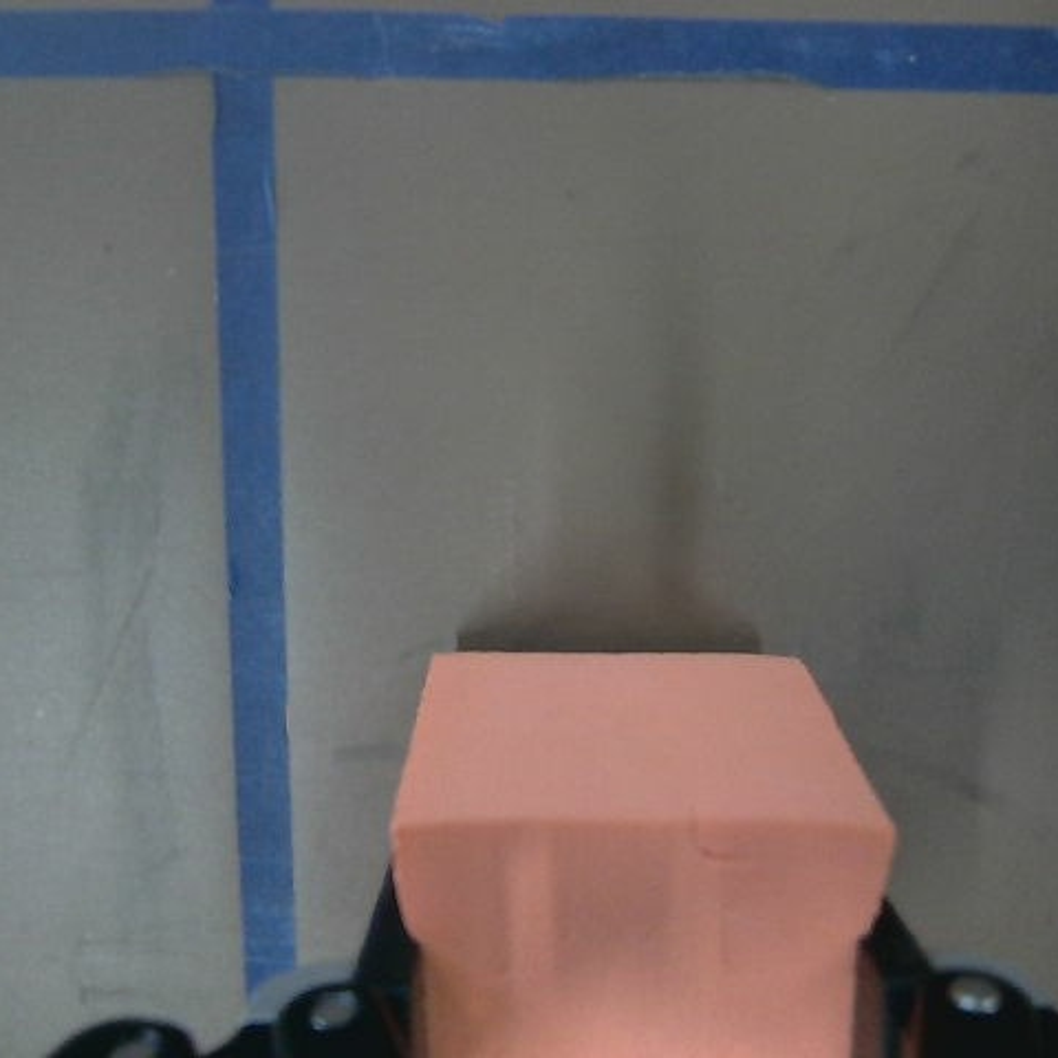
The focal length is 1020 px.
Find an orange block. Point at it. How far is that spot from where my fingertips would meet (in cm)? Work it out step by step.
Where the fingertips would meet: pixel (620, 900), depth ≈ 16.0 cm
Orange block: pixel (644, 838), depth ≈ 12.2 cm
Ahead = object depth - fingertip depth = 12.2 - 16.0 = -3.8 cm
Right of the fingertips ≈ 0.0 cm
Down from the fingertips ≈ -2.1 cm
Total distance = √(ahead² + right² + down²) = √((-3.8)² + 0.0² + (-2.1)²) = 4.3 cm
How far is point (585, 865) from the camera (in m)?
0.123
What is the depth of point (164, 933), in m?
0.194
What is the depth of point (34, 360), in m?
0.172
